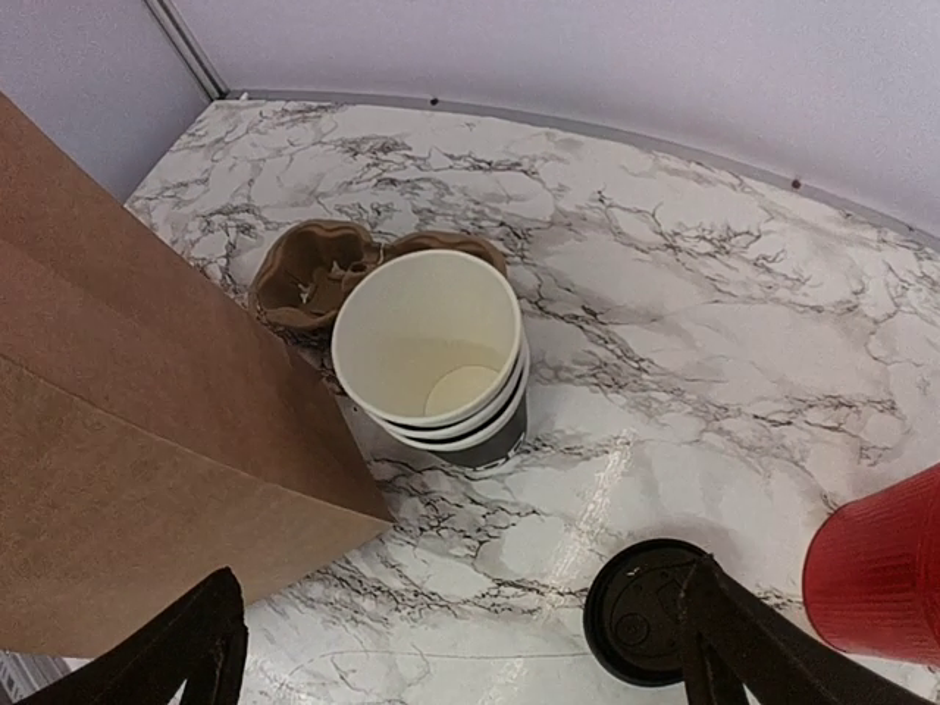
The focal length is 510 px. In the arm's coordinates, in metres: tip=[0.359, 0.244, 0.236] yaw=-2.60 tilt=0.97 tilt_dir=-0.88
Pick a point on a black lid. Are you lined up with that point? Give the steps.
Black lid: at (632, 608)
Spot straight below the gripper: (539, 600)
Gap right in the image ~ 0.054 m
Gap up in the image ~ -0.009 m
Image right, in the arm's axes = (cos(yaw), sin(yaw)) = (cos(-2.60), sin(-2.60)) = (-0.857, -0.516)
Image up, in the arm's axes = (-sin(yaw), cos(yaw)) = (0.516, -0.857)
Move = gap right * image right + gap up * image up = 0.054 * (-0.857, -0.516) + (-0.009) * (0.516, -0.857) = (-0.051, -0.020) m
Target = tip + move = (0.359, 0.244) + (-0.051, -0.020) = (0.308, 0.224) m
Length of the move = sqrt((-0.051)**2 + (-0.020)**2) = 0.055 m
Lined up (within 0.02 m)? 0.055 >= 0.02, so no
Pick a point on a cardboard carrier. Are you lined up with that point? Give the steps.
Cardboard carrier: at (174, 447)
Spot straight below the gripper: (539, 600)
Gap right in the image ~ -0.092 m
Gap up in the image ~ 0.040 m
Image right, in the arm's axes = (cos(yaw), sin(yaw)) = (cos(-2.60), sin(-2.60)) = (-0.857, -0.516)
Image up, in the arm's axes = (-sin(yaw), cos(yaw)) = (0.516, -0.857)
Move = gap right * image right + gap up * image up = -0.092 * (-0.857, -0.516) + 0.040 * (0.516, -0.857) = (0.099, 0.013) m
Target = tip + move = (0.359, 0.244) + (0.099, 0.013) = (0.458, 0.257) m
Length of the move = sqrt(0.099**2 + 0.013**2) = 0.100 m
Lined up (within 0.02 m)? 0.100 >= 0.02, so no
